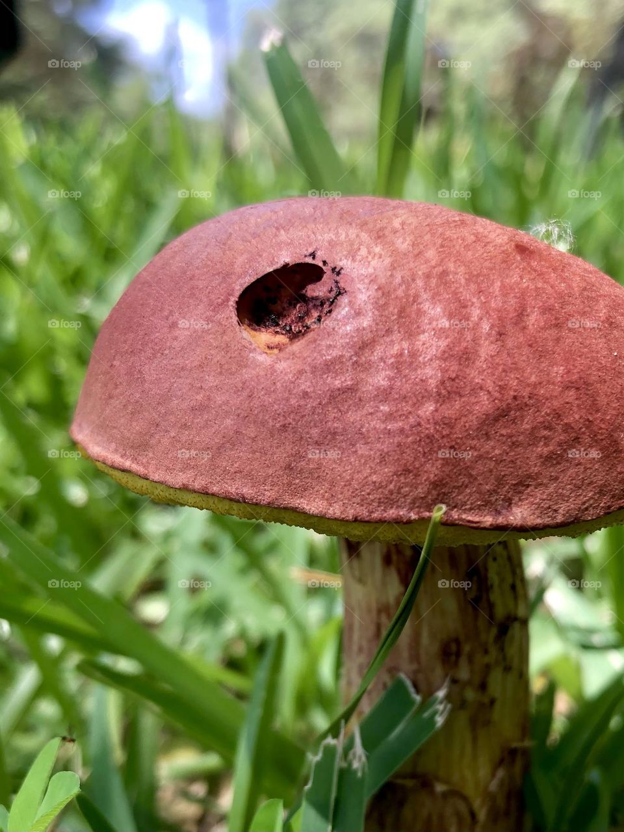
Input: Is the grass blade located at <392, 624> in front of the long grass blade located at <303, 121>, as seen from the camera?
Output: yes
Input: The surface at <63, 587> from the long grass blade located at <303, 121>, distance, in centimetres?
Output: ~10.4 cm
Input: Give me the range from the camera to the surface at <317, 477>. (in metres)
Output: ~0.090 m
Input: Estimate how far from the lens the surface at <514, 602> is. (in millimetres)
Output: ~127 mm
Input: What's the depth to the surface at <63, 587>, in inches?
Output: ~4.9 in
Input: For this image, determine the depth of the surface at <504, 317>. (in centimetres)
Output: ~9.4 cm
